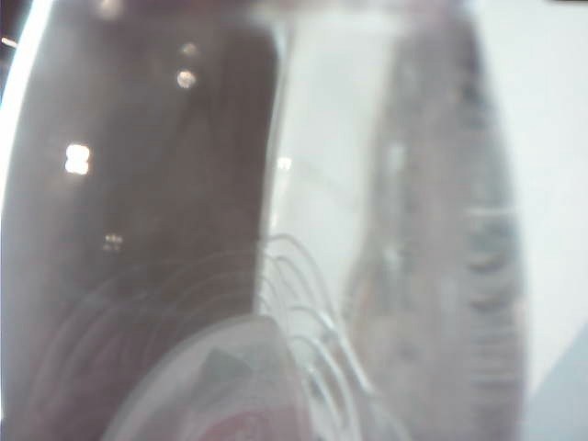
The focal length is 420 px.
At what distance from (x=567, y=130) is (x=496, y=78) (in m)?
0.047

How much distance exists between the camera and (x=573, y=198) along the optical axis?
0.507 feet

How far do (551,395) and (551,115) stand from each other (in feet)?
0.365

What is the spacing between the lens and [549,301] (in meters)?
0.168

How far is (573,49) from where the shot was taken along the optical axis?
151mm

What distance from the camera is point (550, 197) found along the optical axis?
0.165 meters

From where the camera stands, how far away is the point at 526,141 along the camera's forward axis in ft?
0.574

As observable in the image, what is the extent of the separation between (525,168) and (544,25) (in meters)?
0.056

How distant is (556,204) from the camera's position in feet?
0.533

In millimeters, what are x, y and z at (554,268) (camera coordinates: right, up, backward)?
(99, -18, -164)

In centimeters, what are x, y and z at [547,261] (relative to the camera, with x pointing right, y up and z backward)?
(9.8, -1.6, -16.8)

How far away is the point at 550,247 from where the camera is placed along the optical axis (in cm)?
16.6

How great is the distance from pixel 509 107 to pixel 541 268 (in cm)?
7.1

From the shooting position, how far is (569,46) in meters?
0.153

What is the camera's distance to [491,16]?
0.192 m

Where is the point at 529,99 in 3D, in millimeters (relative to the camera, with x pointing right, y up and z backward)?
(94, 50, -172)
